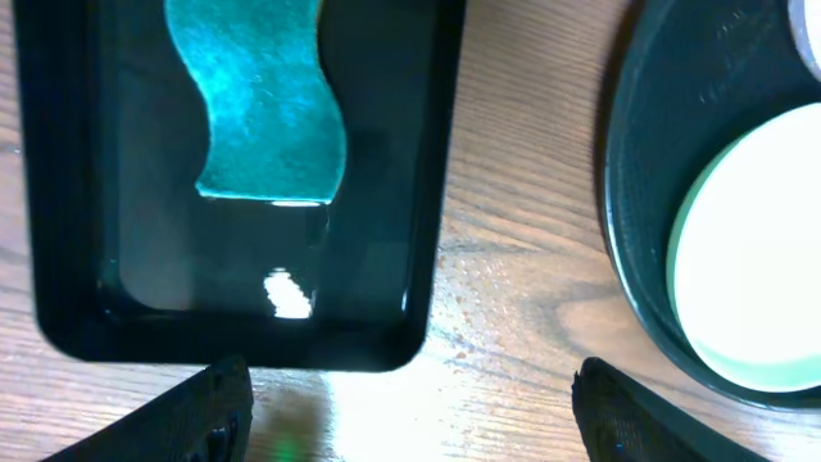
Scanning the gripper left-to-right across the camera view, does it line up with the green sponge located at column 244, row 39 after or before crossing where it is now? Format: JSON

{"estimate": "before"}

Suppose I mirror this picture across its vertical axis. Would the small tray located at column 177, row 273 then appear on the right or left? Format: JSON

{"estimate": "right"}

